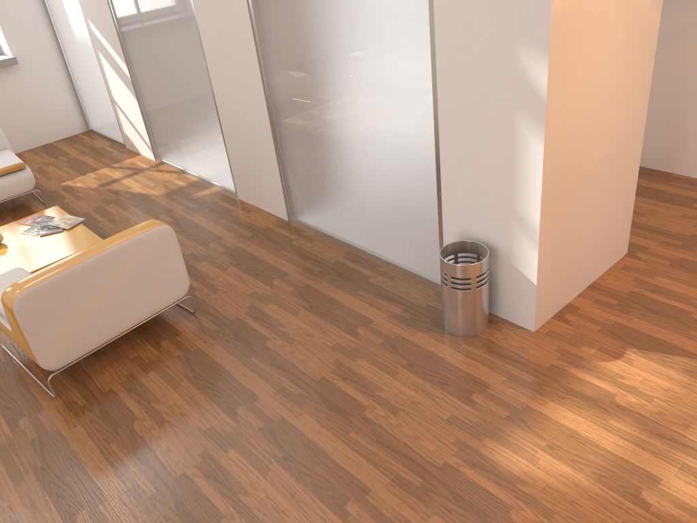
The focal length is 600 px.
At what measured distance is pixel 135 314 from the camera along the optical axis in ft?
10.9

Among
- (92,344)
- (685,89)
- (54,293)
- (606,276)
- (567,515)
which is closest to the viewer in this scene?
(567,515)

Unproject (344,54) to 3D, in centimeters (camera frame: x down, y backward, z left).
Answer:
(-116, -338, 2)

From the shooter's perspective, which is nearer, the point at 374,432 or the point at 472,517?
the point at 472,517

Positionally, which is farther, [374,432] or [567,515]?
[374,432]

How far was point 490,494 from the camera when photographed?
2371 millimetres

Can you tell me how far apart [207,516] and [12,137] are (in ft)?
19.5

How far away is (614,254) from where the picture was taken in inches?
141

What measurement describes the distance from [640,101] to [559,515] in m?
2.12

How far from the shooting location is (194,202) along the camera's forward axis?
5.12 m

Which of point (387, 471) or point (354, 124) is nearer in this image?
point (387, 471)

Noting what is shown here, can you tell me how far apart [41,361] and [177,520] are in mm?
1157

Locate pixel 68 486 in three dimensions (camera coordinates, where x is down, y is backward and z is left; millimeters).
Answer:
(989, -2654, 1231)

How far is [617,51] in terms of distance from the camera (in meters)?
2.81

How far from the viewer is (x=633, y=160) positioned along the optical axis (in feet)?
10.9

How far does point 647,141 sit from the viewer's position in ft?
15.1

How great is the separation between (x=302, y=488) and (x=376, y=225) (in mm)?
1815

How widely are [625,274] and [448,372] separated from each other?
4.37 feet

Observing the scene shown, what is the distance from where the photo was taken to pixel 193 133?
524cm

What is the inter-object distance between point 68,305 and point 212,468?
113cm

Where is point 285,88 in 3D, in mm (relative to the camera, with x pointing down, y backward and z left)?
(-1129, -3934, 410)

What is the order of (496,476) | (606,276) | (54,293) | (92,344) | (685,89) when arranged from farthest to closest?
(685,89) > (606,276) > (92,344) > (54,293) > (496,476)

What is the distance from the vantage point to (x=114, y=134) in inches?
266
